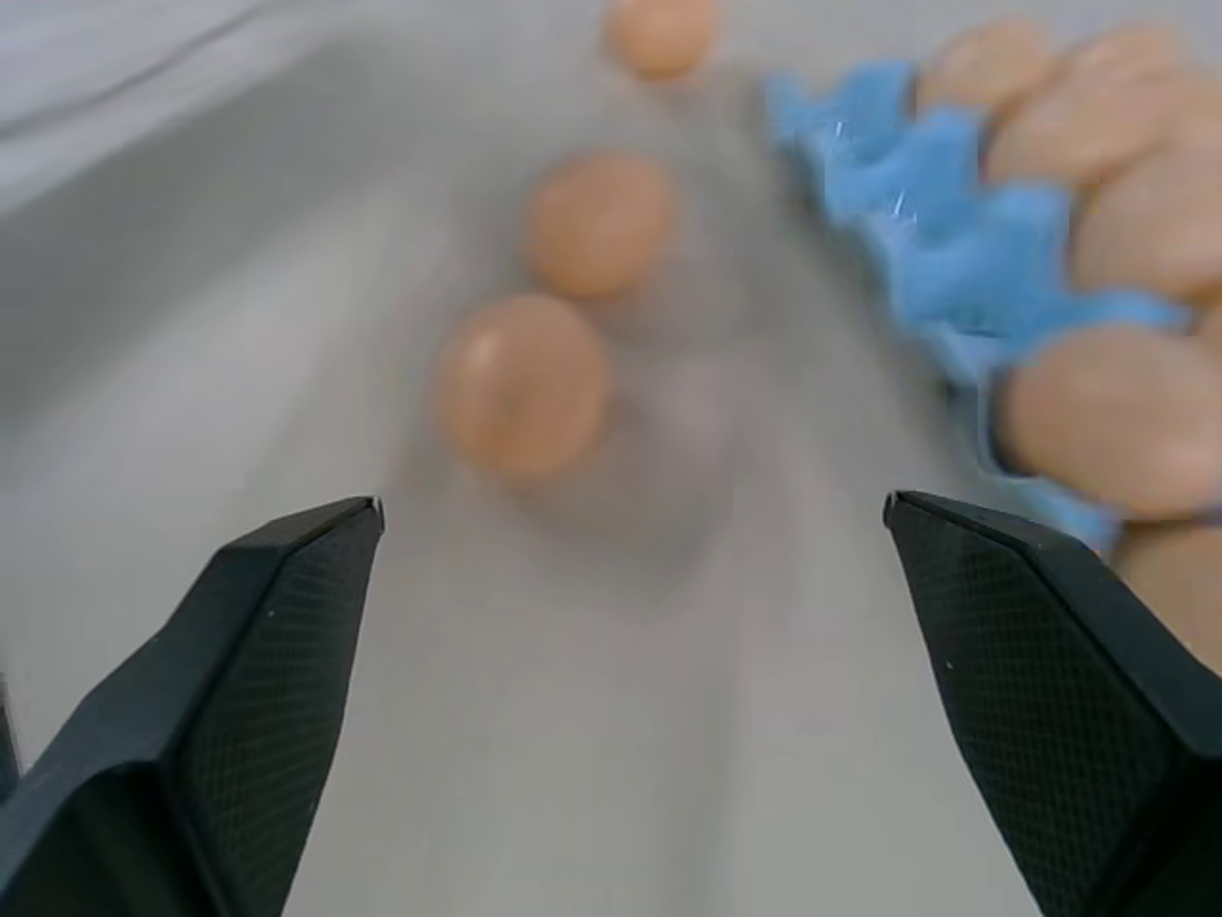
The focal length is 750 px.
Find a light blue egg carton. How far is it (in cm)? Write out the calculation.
Pixel: (965, 253)
Edges: (913, 339), (1060, 189)
Size in the image = √((1060 - 913)² + (339 - 189)²) = 210 px
Real size ≈ 5.8 cm
Distance from the camera = focal length × real size / size in the image = 750 × 5.8 / 210 = 20.7 cm
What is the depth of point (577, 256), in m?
0.202
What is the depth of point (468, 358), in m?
0.166
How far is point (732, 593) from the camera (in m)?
0.172
